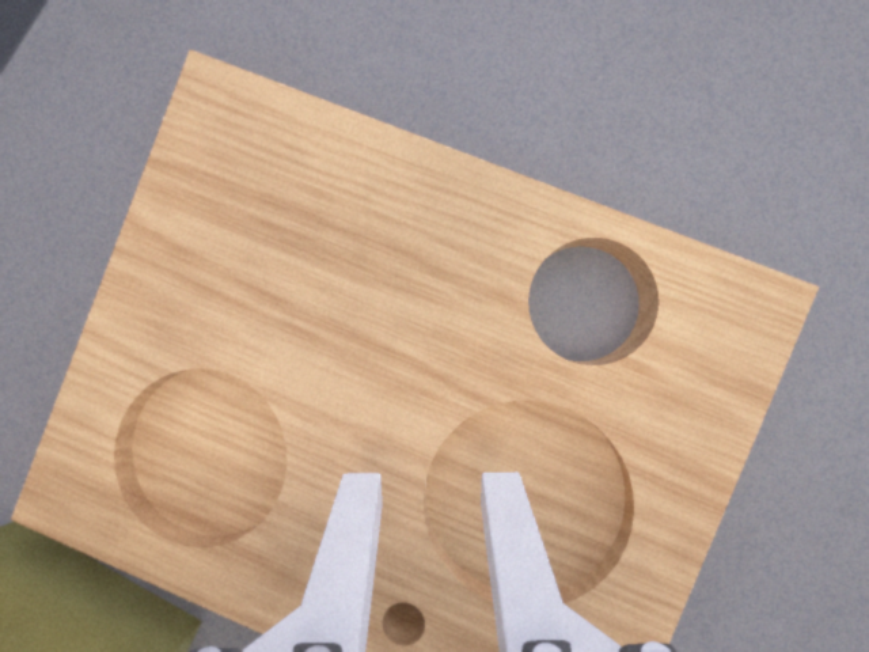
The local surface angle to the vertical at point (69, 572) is 0°.
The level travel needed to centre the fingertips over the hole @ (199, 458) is 63 mm.
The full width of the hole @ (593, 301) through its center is 32 mm.
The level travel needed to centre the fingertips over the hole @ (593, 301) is 57 mm.
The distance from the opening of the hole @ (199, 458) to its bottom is 7 mm.
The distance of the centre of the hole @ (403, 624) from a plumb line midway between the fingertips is 42 mm.
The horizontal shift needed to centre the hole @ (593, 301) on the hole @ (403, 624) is 96 mm.
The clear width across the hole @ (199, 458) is 48 mm.
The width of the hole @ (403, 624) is 11 mm.
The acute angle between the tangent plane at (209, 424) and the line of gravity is 90°.
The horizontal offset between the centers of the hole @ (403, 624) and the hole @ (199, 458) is 69 mm.
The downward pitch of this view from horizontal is 86°.
